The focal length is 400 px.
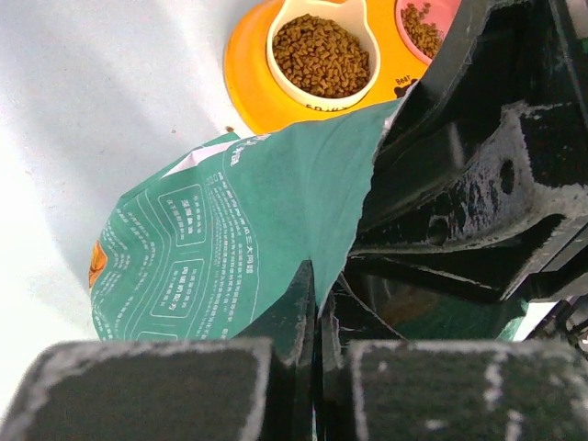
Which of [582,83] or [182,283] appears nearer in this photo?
[582,83]

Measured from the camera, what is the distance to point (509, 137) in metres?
0.076

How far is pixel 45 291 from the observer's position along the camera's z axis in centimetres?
39.7

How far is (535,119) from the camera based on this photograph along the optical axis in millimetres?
72

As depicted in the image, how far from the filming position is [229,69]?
1.507 feet

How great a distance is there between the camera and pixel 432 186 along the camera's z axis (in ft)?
0.368

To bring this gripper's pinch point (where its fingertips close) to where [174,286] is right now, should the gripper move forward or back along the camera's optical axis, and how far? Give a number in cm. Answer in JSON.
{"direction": "forward", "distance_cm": 5.9}

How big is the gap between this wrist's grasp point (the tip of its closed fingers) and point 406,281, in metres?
0.036

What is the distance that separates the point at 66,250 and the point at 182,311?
0.268 meters

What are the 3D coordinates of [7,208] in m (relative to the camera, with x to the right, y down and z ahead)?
(-0.276, -0.012, 0.403)

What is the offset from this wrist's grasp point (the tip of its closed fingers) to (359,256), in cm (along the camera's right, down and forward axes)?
(1.6, -0.4, 0.4)

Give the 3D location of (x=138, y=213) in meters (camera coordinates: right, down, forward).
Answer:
(-0.087, -0.004, 0.229)

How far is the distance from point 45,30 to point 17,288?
0.268 meters

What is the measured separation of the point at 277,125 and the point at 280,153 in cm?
29.9

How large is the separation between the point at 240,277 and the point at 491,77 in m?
0.123

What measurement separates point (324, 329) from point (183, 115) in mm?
411

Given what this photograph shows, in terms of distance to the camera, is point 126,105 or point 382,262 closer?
point 382,262

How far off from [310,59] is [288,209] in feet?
1.060

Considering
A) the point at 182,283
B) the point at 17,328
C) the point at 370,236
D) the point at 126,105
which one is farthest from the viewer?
the point at 126,105

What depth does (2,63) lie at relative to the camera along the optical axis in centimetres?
42.4

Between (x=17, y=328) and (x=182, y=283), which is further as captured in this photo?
(x=17, y=328)

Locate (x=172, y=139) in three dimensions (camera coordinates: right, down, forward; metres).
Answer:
(-0.132, -0.089, 0.442)

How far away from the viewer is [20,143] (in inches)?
16.31

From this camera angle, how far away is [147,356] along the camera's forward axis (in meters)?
0.035

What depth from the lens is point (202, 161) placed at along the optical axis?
7.80 inches

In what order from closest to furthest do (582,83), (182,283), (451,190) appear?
(582,83), (451,190), (182,283)

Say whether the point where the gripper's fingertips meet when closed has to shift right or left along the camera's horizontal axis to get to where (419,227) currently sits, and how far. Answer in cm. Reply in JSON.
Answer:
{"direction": "right", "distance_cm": 2.8}
